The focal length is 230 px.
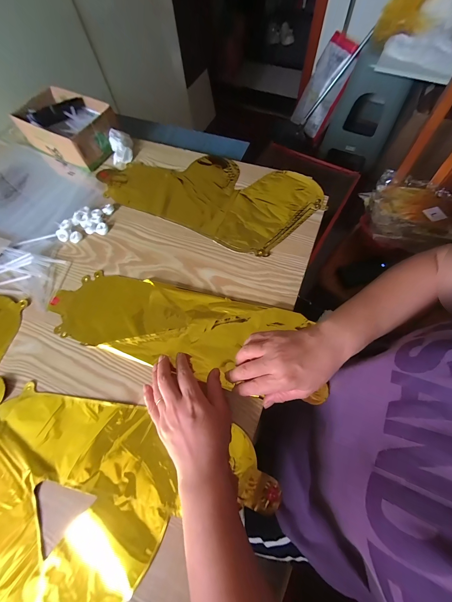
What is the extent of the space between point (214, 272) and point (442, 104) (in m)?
0.84

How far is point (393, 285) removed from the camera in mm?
285

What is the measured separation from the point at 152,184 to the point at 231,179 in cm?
16.5

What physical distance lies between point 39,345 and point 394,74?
6.472 feet

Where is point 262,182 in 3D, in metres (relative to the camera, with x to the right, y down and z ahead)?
(0.077, -0.245, 0.474)

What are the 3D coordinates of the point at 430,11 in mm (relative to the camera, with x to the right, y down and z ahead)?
(1392, -1965, 1554)

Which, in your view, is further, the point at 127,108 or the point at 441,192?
the point at 127,108

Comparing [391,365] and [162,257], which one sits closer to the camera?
[391,365]

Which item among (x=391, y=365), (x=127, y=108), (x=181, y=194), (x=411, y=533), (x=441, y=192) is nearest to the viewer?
(x=411, y=533)

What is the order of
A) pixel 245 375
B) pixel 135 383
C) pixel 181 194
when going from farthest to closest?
pixel 181 194 → pixel 135 383 → pixel 245 375

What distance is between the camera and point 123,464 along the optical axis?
0.29 meters

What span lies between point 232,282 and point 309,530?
384 mm

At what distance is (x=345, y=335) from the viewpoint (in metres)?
0.27

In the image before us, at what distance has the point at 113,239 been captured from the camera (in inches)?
17.40

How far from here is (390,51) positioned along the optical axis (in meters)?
1.27

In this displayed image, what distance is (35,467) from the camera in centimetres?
29.7

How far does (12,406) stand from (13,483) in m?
0.10

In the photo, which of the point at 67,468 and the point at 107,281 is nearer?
the point at 67,468

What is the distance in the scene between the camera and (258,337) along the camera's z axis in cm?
30.0

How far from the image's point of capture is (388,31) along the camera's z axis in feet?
5.05

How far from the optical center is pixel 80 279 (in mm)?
408

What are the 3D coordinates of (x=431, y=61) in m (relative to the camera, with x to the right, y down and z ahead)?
(1.069, -1.247, 1.188)

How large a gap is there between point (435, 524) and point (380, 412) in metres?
0.08
